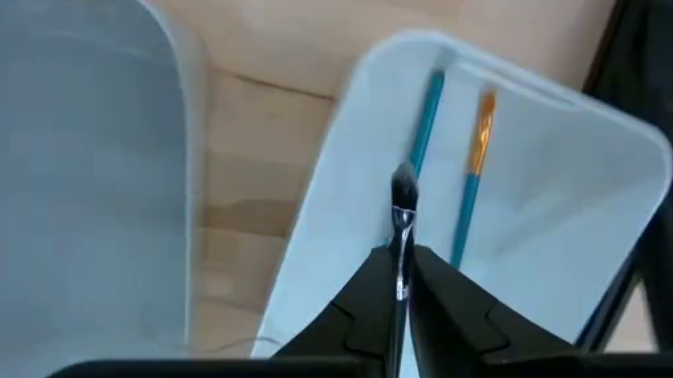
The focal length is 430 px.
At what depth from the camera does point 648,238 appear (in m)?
0.175

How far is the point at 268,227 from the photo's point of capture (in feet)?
0.812

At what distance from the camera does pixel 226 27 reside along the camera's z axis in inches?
8.46

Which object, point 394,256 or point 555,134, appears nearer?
point 394,256

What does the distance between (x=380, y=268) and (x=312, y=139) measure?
15.1 cm

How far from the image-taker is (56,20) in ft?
0.680

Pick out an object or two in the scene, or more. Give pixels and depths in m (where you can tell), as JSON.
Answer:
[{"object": "thin brush", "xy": [404, 220]}, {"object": "white tray", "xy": [530, 200], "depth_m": 0.246}]

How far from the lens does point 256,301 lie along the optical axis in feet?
0.861

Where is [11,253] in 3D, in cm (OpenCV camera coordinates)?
(-17.4, 3.5, 24.3)

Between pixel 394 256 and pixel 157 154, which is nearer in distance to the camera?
pixel 394 256

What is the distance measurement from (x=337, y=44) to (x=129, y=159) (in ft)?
0.400

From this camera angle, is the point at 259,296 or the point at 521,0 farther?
the point at 259,296

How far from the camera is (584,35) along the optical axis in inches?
9.04

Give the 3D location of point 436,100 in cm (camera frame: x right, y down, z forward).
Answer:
(5.2, -4.6, 22.4)

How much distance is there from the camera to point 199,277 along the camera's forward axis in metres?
0.254

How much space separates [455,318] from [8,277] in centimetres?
26.9

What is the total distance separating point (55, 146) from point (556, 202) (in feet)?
0.895

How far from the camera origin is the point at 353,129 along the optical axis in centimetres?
22.9
